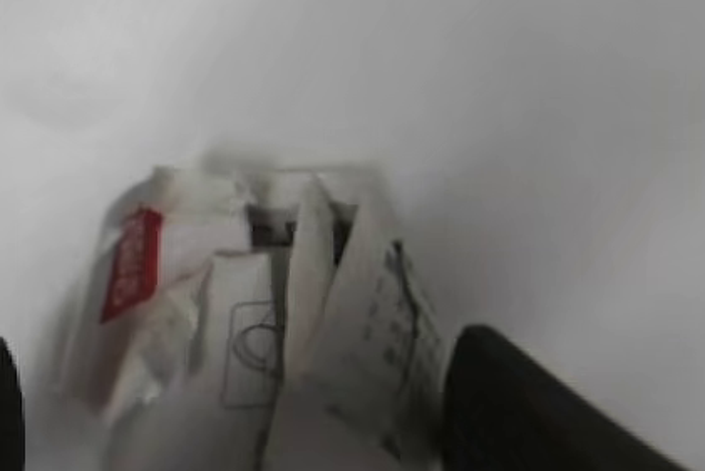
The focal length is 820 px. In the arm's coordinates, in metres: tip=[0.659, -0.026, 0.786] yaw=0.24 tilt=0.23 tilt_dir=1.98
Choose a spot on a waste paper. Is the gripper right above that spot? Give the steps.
Waste paper: at (265, 361)
Where the gripper would land: (235, 400)
Offset right in the picture ≈ 0.005 m
Offset up in the picture ≈ 0.010 m
Picture right, in the arm's axes = (cos(yaw), sin(yaw)) = (cos(0.24), sin(0.24)) = (0.971, 0.238)
Picture up, in the arm's axes = (-sin(yaw), cos(yaw)) = (-0.238, 0.971)
Move = offset right × picture right + offset up × picture up = 0.005 × (0.971, 0.238) + 0.010 × (-0.238, 0.971) = (0.002, 0.011) m
Target = tip + move = (0.659, -0.026) + (0.002, 0.011) = (0.661, -0.015) m
Distance to move = √(0.002² + 0.011²) = 0.011 m
Lined up (within 0.02 m)? 0.011 < 0.02, so yes
